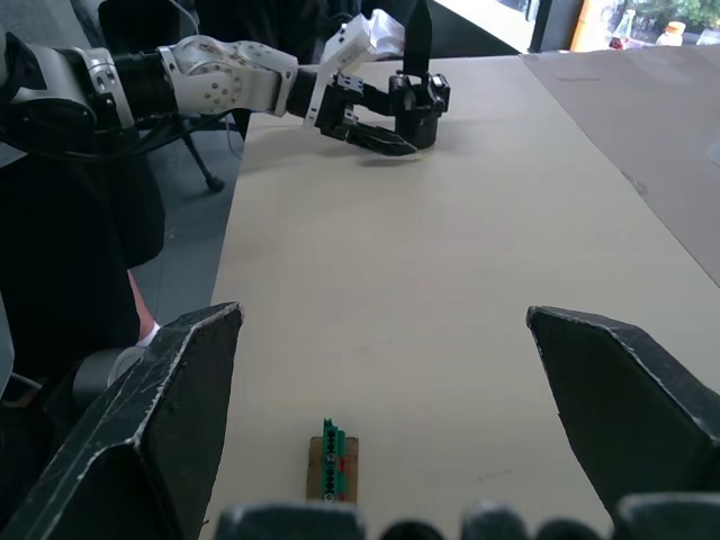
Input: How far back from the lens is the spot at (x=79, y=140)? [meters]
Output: 0.332 meters
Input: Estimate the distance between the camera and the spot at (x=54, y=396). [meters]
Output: 0.420 meters
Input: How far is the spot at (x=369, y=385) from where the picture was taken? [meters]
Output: 0.276 meters
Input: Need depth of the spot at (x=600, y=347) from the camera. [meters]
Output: 0.076 meters
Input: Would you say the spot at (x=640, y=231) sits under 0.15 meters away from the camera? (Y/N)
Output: N
